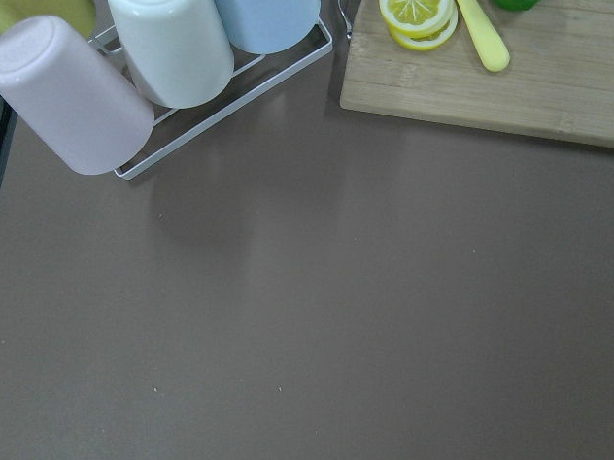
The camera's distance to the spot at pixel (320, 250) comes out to 15.5 in.
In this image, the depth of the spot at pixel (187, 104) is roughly 12.8 in.
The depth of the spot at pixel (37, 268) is 16.4 in.
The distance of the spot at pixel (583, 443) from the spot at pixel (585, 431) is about 0.4 in.
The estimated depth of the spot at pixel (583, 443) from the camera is 14.1 in.
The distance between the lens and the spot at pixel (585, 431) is 14.1 in.
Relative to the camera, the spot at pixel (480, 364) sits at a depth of 14.6 in.
